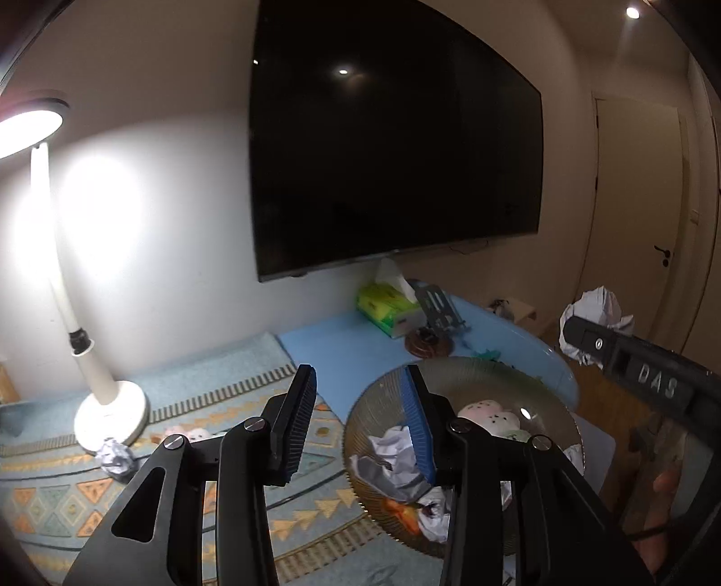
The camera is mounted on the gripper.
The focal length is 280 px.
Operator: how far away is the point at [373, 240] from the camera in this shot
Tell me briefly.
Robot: Close to 44.4 cm.
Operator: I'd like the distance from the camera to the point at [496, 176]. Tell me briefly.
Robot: That's 58.8 cm.
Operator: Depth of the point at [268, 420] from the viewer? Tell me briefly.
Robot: 7.7 cm or so.
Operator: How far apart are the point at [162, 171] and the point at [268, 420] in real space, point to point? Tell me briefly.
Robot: approx 41.4 cm
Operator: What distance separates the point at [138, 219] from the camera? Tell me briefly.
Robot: 30.8 cm or so.
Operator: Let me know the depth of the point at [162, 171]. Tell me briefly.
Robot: It's 30.2 cm away.
